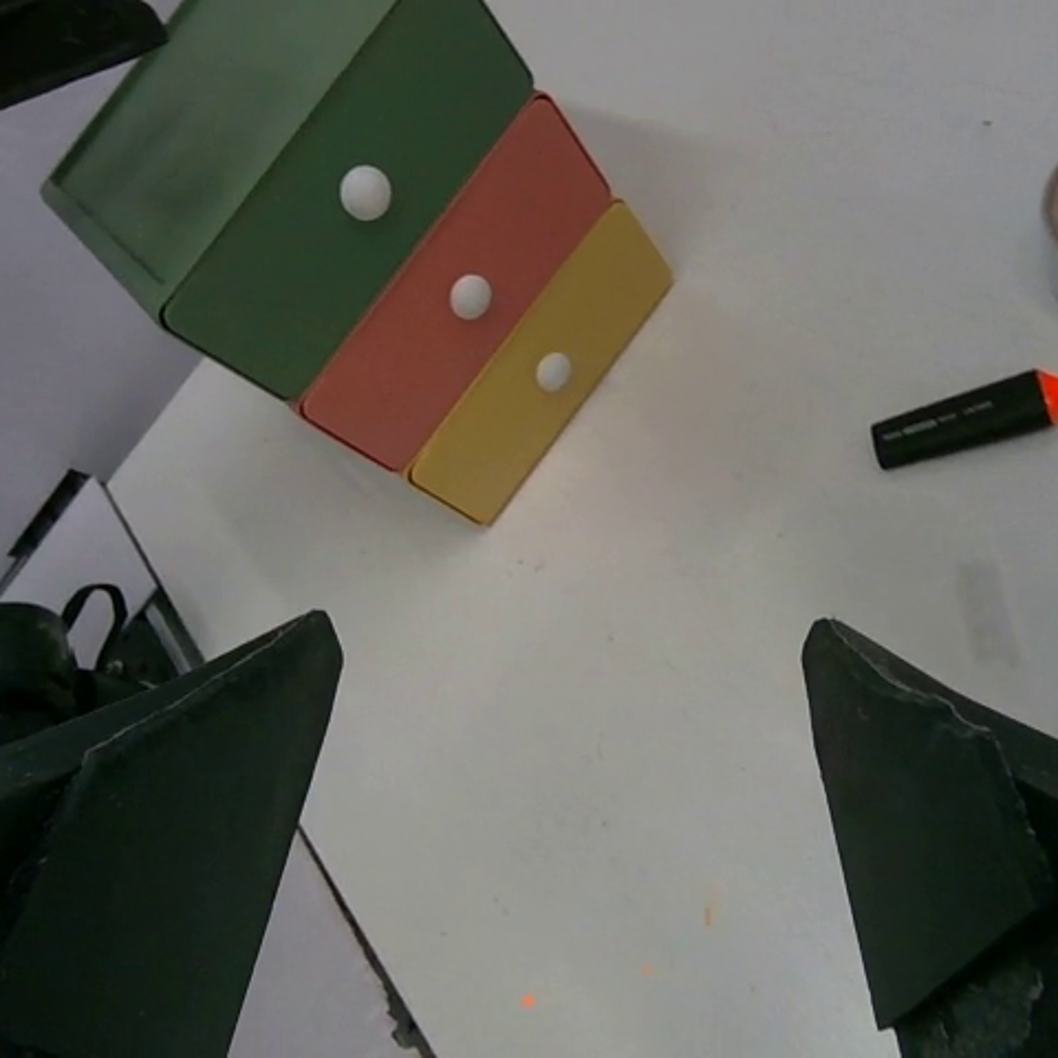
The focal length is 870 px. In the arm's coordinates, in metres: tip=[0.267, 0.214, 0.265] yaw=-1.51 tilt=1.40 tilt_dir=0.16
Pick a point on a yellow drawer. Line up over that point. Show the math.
Yellow drawer: at (609, 287)
Where the gripper would land: (884, 839)
Offset right in the picture ≈ -0.098 m
Offset up in the picture ≈ 0.289 m
Picture right, in the arm's axes = (cos(yaw), sin(yaw)) = (cos(-1.51), sin(-1.51)) = (0.061, -0.998)
Picture up, in the arm's axes = (-sin(yaw), cos(yaw)) = (0.998, 0.061)
Move = offset right × picture right + offset up × picture up = -0.098 × (0.061, -0.998) + 0.289 × (0.998, 0.061) = (0.282, 0.115) m
Goal = tip + move = (0.267, 0.214) + (0.282, 0.115) = (0.549, 0.329) m
Length of the move = √(0.282² + 0.115²) = 0.305 m
Already lined up (within 0.02 m)? 0.305 ≥ 0.02, so no
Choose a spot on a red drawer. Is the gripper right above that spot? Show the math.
Red drawer: at (534, 197)
Where the gripper would land: (884, 839)
Offset right in the picture ≈ -0.099 m
Offset up in the picture ≈ 0.285 m
Picture right, in the arm's axes = (cos(yaw), sin(yaw)) = (cos(-1.51), sin(-1.51)) = (0.061, -0.998)
Picture up, in the arm's axes = (-sin(yaw), cos(yaw)) = (0.998, 0.061)
Move = offset right × picture right + offset up × picture up = -0.099 × (0.061, -0.998) + 0.285 × (0.998, 0.061) = (0.278, 0.116) m
Goal = tip + move = (0.267, 0.214) + (0.278, 0.116) = (0.545, 0.330) m
Length of the move = √(0.278² + 0.116²) = 0.301 m
Lined up (within 0.02 m)? 0.301 ≥ 0.02, so no
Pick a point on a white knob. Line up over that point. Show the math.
White knob: at (364, 186)
Where the gripper would land: (884, 839)
Offset right in the picture ≈ -0.133 m
Offset up in the picture ≈ 0.237 m
Picture right, in the arm's axes = (cos(yaw), sin(yaw)) = (cos(-1.51), sin(-1.51)) = (0.061, -0.998)
Picture up, in the arm's axes = (-sin(yaw), cos(yaw)) = (0.998, 0.061)
Move = offset right × picture right + offset up × picture up = -0.133 × (0.061, -0.998) + 0.237 × (0.998, 0.061) = (0.228, 0.147) m
Goal = tip + move = (0.267, 0.214) + (0.228, 0.147) = (0.495, 0.361) m
Length of the move = √(0.228² + 0.147²) = 0.271 m
Already lined up (within 0.02 m)? 0.271 ≥ 0.02, so no
